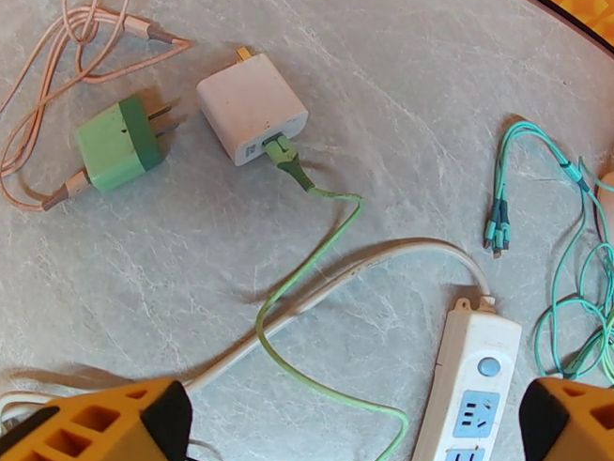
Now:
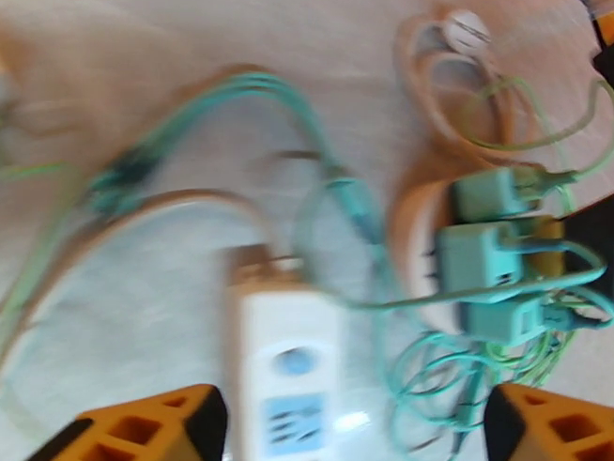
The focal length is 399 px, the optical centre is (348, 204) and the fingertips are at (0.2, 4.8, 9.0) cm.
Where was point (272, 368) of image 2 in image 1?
[475, 368]
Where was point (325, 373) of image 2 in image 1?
[502, 379]
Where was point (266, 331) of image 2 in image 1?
[477, 341]
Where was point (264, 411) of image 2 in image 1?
[463, 399]
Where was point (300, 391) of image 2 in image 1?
[486, 389]
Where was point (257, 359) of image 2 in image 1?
[468, 360]
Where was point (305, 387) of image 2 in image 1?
[489, 387]
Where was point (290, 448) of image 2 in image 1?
[469, 431]
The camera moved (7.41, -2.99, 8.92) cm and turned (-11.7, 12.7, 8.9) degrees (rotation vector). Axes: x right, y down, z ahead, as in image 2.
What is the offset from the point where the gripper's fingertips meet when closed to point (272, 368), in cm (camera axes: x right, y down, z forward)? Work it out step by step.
In image 1: (475, 368)
Lens distortion: too large to triangulate
Depth by eye ~ 16.9 cm
Right of the camera ~ -3.5 cm
Down from the camera ~ 7.6 cm
From the fingertips = (right, down, depth) - fingertips = (-3.5, 7.6, 16.9) - (0.2, 4.8, 9.0) = (-3.7, 2.8, 7.9) cm
If I closed now, would that point be between the fingertips? no
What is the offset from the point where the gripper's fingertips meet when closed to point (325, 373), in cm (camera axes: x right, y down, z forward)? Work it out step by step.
In image 1: (502, 379)
Lens distortion: too large to triangulate
Depth by eye ~ 18.3 cm
Right of the camera ~ -1.2 cm
Down from the camera ~ 8.3 cm
From the fingertips = (right, down, depth) - fingertips = (-1.2, 8.3, 18.3) - (0.2, 4.8, 9.0) = (-1.4, 3.5, 9.3) cm
If I closed now, would that point be between the fingertips? no
